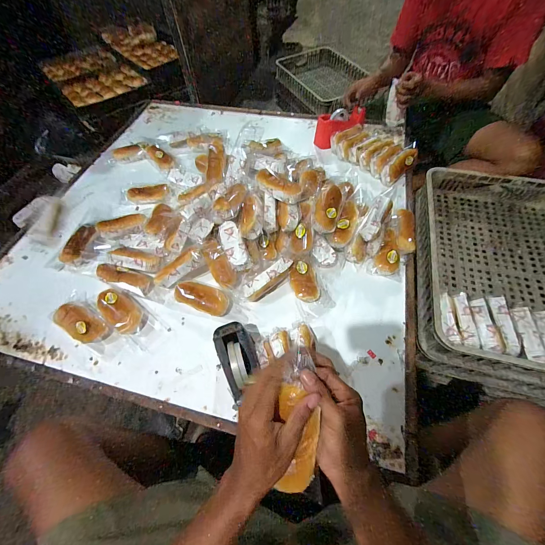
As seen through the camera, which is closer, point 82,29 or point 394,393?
point 394,393

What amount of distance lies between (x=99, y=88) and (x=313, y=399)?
1.901 metres

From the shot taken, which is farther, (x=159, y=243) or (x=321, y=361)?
(x=159, y=243)

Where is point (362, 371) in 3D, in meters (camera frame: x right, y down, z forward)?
(0.206, 0.227, 0.590)

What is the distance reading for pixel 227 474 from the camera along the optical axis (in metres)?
0.311

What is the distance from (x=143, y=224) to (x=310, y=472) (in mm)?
769

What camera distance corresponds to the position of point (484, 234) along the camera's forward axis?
31.00 inches

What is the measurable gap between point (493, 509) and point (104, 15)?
8.334 ft

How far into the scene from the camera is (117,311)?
644 millimetres

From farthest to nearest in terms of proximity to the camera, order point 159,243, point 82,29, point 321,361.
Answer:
point 82,29
point 159,243
point 321,361

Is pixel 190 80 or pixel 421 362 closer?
pixel 421 362

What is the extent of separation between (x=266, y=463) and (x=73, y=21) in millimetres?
2315

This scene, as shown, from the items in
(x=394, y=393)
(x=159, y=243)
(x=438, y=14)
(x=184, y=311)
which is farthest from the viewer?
(x=438, y=14)

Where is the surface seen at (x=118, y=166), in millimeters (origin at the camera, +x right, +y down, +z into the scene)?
(-574, -397, 963)

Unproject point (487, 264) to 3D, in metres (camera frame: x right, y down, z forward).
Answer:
(0.610, -0.024, 0.733)

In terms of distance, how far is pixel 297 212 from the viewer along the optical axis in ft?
2.210

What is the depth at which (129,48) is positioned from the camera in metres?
1.479

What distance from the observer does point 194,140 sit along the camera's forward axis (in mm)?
1009

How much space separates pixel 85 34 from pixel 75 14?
0.084 meters

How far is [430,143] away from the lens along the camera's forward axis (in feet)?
3.390

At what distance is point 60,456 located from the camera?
399 millimetres

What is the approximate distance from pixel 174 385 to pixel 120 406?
0.107 m

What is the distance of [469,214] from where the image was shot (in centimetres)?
82.6
